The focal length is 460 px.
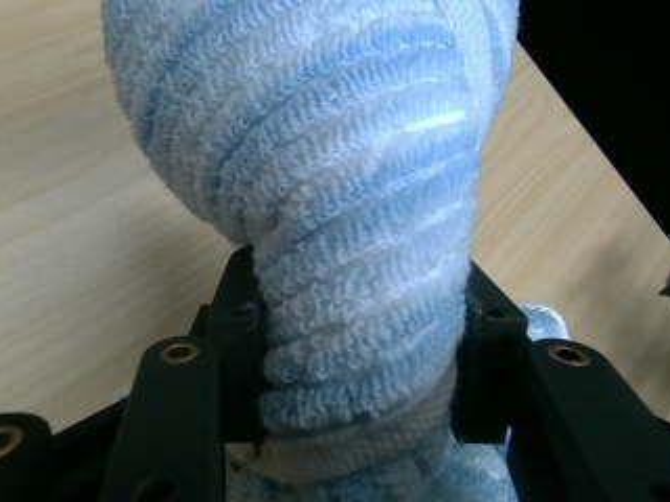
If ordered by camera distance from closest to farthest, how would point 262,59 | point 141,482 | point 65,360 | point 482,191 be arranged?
1. point 141,482
2. point 262,59
3. point 65,360
4. point 482,191

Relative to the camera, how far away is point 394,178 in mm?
69

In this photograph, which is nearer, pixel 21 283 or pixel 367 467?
pixel 367 467

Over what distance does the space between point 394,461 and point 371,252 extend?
0.118 feet

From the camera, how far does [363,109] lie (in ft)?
0.22

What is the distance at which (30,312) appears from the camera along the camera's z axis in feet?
0.57

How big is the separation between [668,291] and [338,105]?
30.2 centimetres

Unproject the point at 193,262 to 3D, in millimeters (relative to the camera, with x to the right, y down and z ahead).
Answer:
(-66, 5, 208)

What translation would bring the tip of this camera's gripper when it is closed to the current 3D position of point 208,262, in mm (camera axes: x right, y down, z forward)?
(-62, -2, 97)

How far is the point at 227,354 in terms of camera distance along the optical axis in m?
0.07

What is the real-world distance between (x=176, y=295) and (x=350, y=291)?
0.490ft

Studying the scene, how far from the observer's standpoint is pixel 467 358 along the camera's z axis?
80 mm

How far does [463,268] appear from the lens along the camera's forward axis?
8.0 centimetres

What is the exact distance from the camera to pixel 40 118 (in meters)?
0.20

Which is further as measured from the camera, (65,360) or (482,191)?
(482,191)

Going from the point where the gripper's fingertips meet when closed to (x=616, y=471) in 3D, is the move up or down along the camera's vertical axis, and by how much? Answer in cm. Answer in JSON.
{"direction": "down", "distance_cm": 1.6}

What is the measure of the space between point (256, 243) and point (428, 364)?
0.117 feet

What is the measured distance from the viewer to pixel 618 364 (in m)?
0.31

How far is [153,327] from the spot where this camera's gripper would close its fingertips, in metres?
0.12

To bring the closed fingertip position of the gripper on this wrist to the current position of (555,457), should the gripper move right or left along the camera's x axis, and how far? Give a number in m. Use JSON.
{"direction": "right", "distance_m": 0.026}

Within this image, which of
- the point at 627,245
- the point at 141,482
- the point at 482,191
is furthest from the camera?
the point at 627,245

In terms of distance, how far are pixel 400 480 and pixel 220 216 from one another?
0.06m

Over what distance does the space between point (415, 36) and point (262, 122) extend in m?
0.03

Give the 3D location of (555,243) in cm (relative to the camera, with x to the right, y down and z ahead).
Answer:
(15.2, -0.5, 32.5)

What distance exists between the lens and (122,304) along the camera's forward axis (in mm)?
189

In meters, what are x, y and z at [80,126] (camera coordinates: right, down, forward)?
(-0.119, -0.058, 0.203)

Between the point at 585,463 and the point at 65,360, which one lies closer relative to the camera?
the point at 585,463
